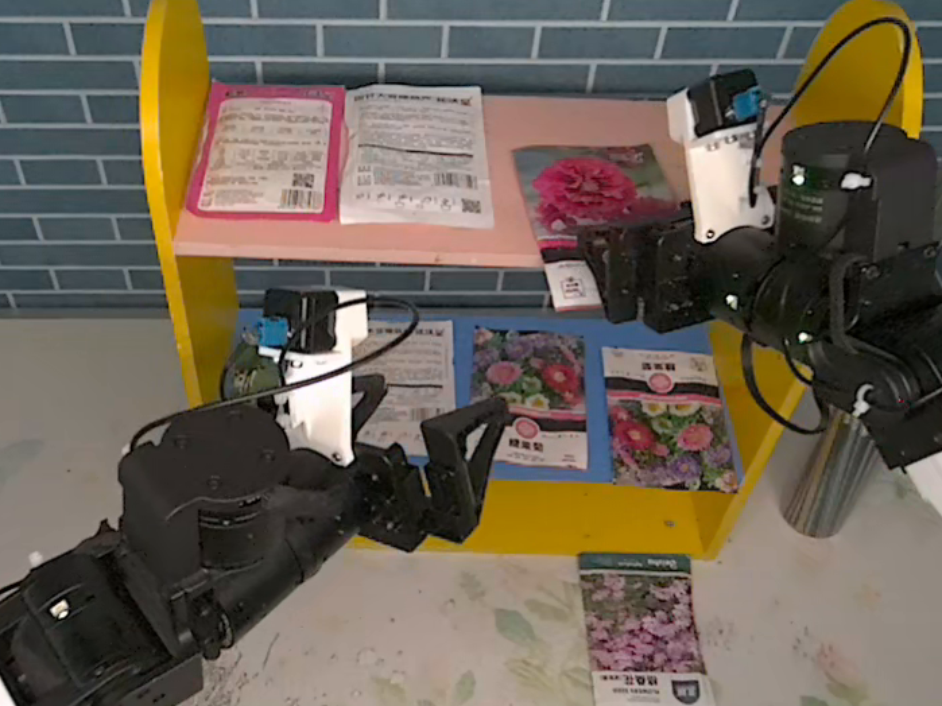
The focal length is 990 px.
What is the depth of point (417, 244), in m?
0.723
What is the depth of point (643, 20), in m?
0.972
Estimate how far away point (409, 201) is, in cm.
73.4
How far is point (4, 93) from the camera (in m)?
1.034
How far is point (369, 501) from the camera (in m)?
0.529
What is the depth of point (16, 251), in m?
1.193
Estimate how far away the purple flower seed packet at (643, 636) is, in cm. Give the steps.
Edge pixels: (587, 643), (699, 630)
Actual span ≈ 11.0 cm
Span in the image = √((699 − 587)² + (643 − 630)²) = 113 px
Depth = focal length × actual span / span in the image = 990 × 11.0 / 113 = 96.4 cm
